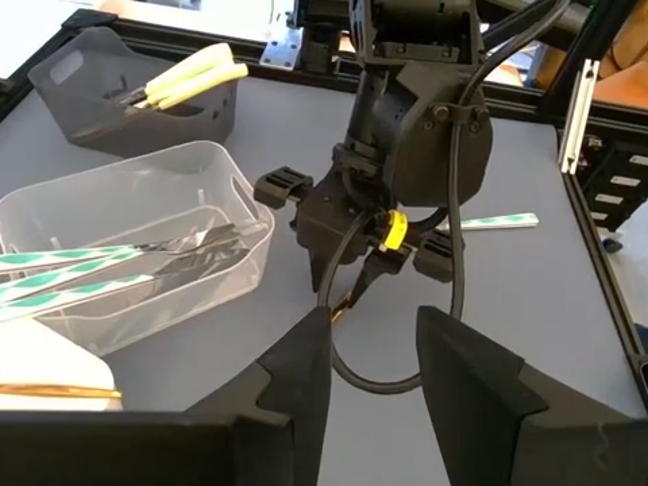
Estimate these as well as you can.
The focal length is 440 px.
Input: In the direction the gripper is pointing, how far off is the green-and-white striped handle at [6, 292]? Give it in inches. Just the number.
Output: 6.2
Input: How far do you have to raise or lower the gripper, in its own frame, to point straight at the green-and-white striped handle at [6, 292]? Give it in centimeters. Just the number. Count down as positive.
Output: +6.8
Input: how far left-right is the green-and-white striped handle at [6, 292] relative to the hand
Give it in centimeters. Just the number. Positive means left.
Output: +22.3
